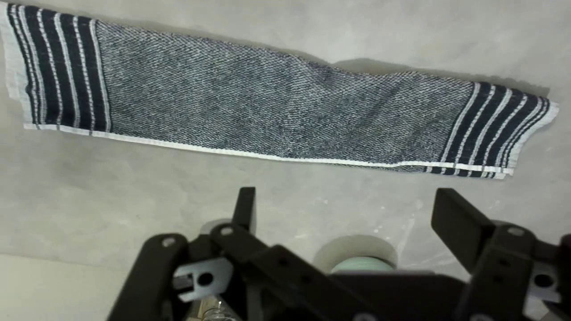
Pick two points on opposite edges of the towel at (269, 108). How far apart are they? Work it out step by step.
Physical size ≈ 15.1 cm
Endpoints: (261, 157), (279, 51)
Apparent size = √((279 − 261)² + (157 − 51)²) = 108 px
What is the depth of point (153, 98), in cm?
43.1
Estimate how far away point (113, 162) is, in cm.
50.5
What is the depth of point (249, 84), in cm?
41.6
